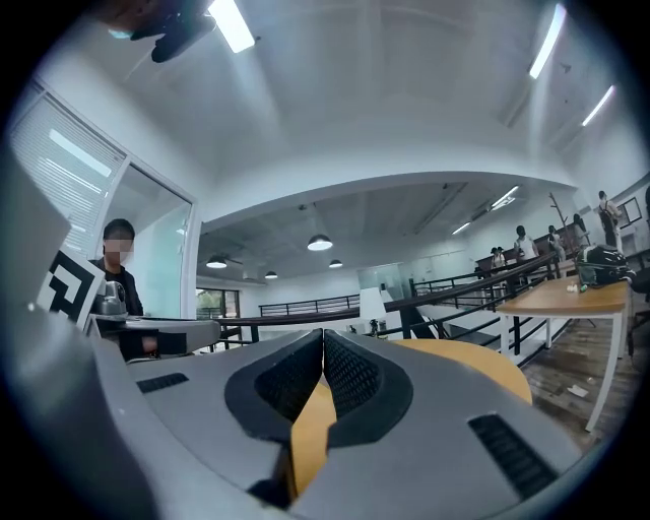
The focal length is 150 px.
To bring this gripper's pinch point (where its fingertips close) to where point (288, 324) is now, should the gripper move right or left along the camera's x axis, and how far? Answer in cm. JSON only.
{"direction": "left", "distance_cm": 29.9}

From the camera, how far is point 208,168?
1.658 metres

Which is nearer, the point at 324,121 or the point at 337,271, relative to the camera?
the point at 324,121

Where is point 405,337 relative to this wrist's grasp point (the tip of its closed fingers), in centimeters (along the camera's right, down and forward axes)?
(64.1, 57.5, 93.6)

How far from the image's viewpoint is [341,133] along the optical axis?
160.2cm

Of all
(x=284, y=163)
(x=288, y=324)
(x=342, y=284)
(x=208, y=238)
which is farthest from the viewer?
(x=342, y=284)

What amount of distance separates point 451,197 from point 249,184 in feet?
16.985

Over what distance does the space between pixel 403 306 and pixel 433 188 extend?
399.8cm

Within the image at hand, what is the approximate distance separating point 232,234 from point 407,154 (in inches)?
187.88

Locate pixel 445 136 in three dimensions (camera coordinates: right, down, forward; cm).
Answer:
(154.0, -154.7, 134.9)

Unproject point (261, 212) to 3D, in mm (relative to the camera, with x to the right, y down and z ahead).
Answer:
(-715, -507, 1632)

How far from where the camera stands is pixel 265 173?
162.3cm

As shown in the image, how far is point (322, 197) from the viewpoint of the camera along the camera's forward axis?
1536 millimetres

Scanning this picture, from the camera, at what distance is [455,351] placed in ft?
1.716

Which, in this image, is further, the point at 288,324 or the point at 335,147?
the point at 335,147

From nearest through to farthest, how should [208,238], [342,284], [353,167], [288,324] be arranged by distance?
[288,324] → [353,167] → [208,238] → [342,284]

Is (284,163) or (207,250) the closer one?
(284,163)

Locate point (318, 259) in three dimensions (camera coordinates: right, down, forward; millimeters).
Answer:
(-267, 83, 6436)

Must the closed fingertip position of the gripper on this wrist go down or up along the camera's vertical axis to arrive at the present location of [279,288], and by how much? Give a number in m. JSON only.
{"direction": "down", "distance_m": 1.348}

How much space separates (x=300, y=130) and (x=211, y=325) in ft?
8.023

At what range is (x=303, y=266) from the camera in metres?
6.458

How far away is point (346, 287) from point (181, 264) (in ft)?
18.505

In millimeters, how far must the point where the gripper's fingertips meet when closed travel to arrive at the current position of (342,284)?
6310

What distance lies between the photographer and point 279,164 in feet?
5.328

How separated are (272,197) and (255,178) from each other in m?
0.474

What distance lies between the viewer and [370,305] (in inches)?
32.19

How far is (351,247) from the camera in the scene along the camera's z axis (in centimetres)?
632.1
